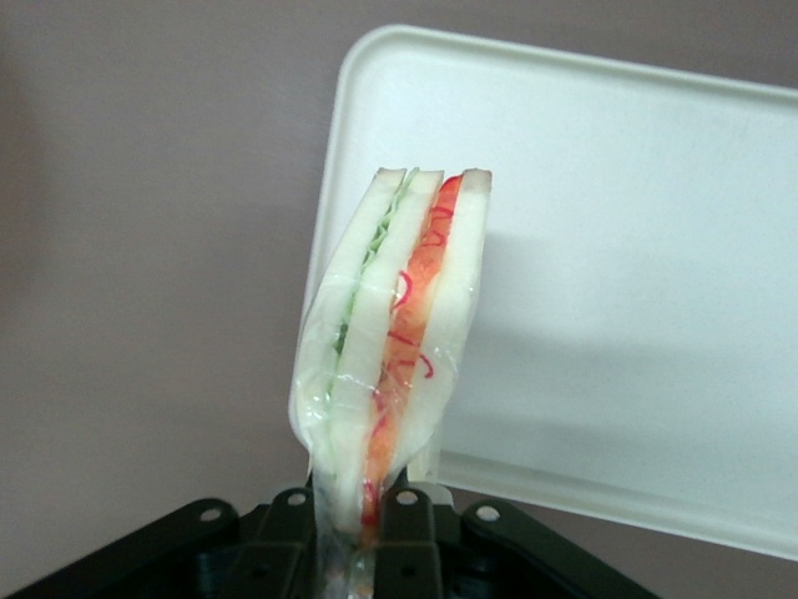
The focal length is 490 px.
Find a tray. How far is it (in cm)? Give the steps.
Location: (648, 312)
Endpoints: (537, 504), (610, 61)
Apparent size = sqrt((610 - 537)**2 + (504 - 61)**2) = 449 px
True size ~ 27.4 cm
Distance = focal length * true size / apparent size = 490 * 27.4 / 449 = 29.9 cm
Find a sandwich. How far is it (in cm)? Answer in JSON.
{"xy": [389, 343], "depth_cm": 13.7}
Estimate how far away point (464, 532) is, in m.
0.108
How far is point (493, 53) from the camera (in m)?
0.278
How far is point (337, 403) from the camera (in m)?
0.131
